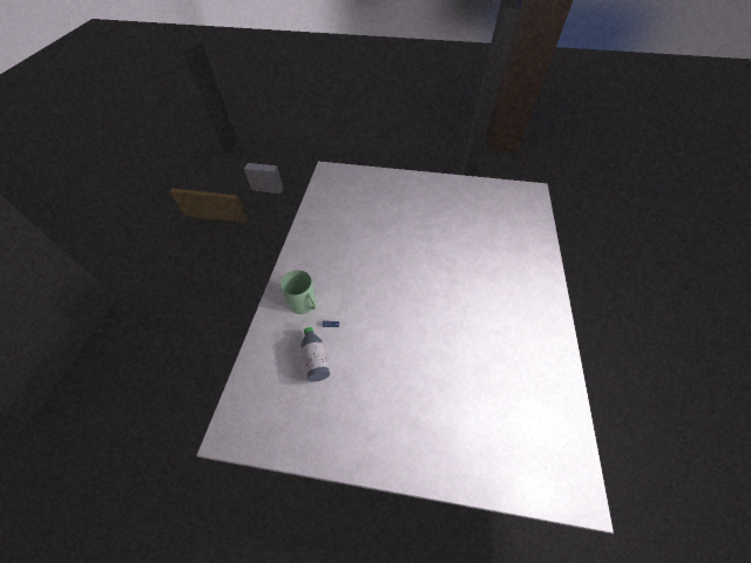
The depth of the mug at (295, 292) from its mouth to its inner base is 118 millimetres.
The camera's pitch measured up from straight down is 35°.
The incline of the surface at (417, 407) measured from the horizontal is 0°.
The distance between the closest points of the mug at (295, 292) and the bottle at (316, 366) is 66 millimetres.
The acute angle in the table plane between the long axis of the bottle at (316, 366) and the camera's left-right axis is 72°.
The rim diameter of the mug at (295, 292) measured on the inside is 96 millimetres.
